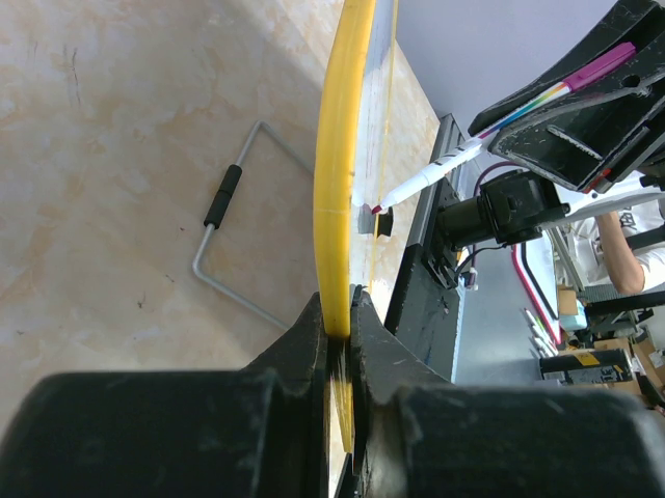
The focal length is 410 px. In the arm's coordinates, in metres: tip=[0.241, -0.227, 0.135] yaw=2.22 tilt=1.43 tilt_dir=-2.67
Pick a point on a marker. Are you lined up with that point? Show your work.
Marker: pixel (621, 52)
Where the gripper would land if it went straight down: (170, 352)
Error right in the picture ≈ 0.102 m
Error up in the picture ≈ 0.142 m
Picture right, in the arm's axes = (cos(yaw), sin(yaw)) = (cos(2.22), sin(2.22)) = (-0.605, 0.797)
Picture up, in the arm's axes = (-sin(yaw), cos(yaw)) = (-0.797, -0.605)
Move = error right * picture right + error up * picture up = 0.102 * (-0.605, 0.797) + 0.142 * (-0.797, -0.605) = (-0.175, -0.005) m
Goal = tip + move = (0.241, -0.227) + (-0.175, -0.005) = (0.066, -0.232) m
Length of the move = sqrt((-0.175)^2 + (-0.005)^2) = 0.175 m
Lined up (within 0.02 m)? 0.175 >= 0.02, so no
